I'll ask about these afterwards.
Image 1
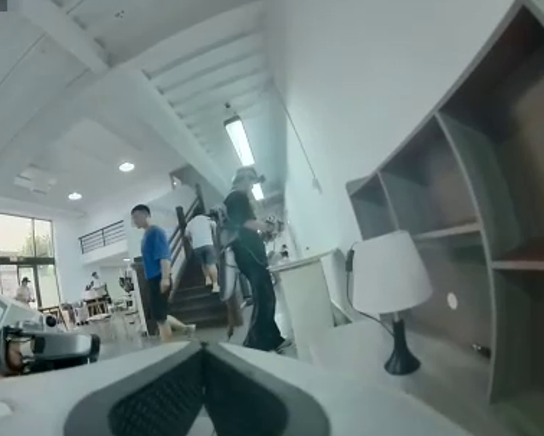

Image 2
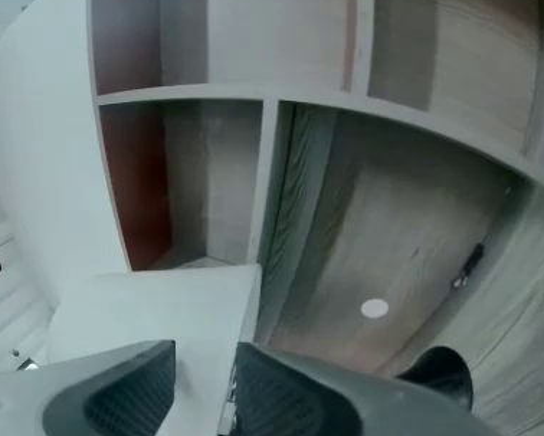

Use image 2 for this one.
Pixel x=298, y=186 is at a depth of 0.3 m.
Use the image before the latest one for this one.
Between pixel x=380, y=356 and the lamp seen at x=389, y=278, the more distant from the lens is pixel x=380, y=356.
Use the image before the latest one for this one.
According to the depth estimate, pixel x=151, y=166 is 3.2 m from the camera.
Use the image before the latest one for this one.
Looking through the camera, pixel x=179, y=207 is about 3.7 m away.
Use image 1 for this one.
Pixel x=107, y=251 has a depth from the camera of 3.2 m.
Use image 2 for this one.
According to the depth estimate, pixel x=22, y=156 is 0.5 m from the camera.
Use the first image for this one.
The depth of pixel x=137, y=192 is 3.6 m.
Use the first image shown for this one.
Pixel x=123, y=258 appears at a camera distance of 3.3 m.
